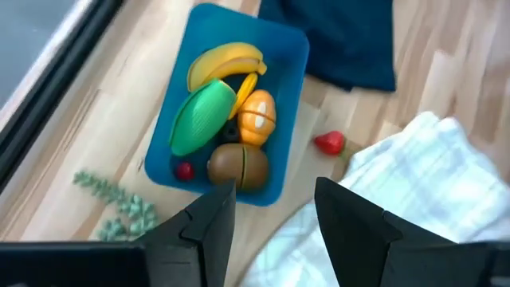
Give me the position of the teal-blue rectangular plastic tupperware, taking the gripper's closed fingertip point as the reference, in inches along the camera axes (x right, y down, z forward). (-2.0, -6.0, 6.9)
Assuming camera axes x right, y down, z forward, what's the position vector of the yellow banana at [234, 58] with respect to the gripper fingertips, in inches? (-1.4, -4.6, 7.2)
